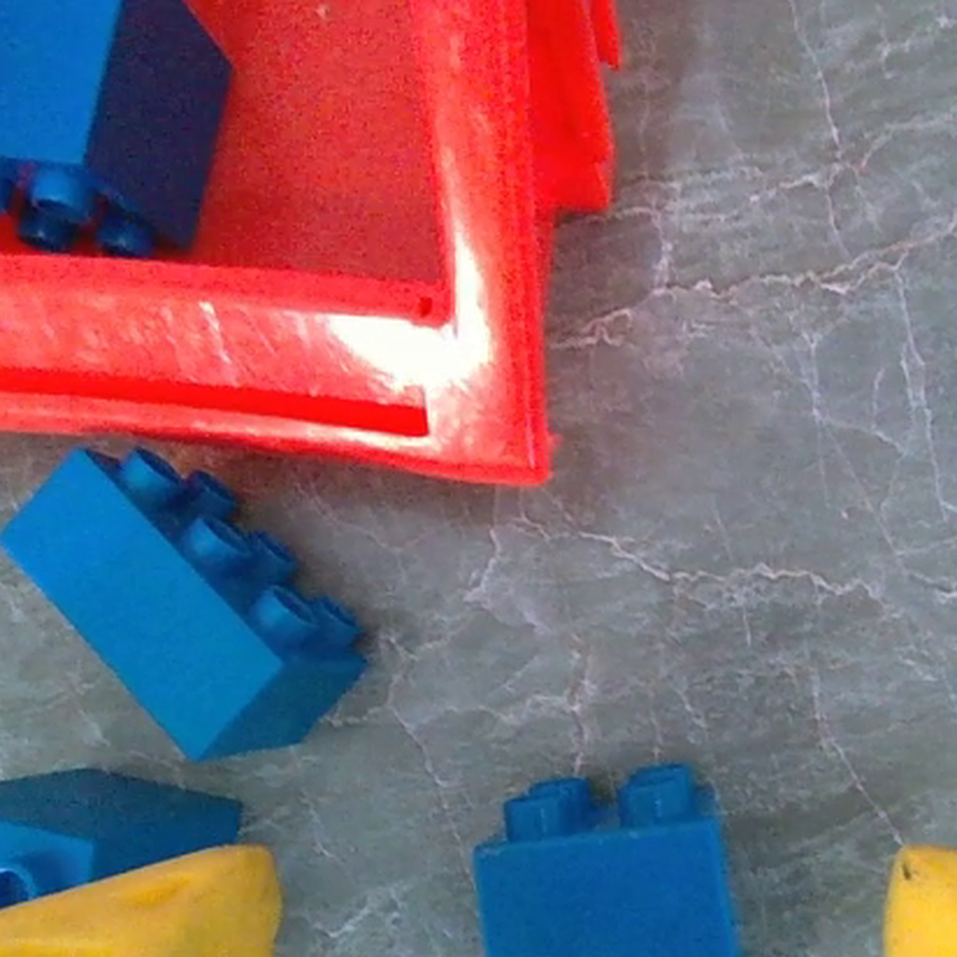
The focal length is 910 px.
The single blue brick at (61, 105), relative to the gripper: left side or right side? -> left
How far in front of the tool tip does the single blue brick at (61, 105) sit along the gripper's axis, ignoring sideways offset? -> 0.086 metres
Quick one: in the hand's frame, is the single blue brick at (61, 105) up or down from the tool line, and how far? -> up by 0.073 metres
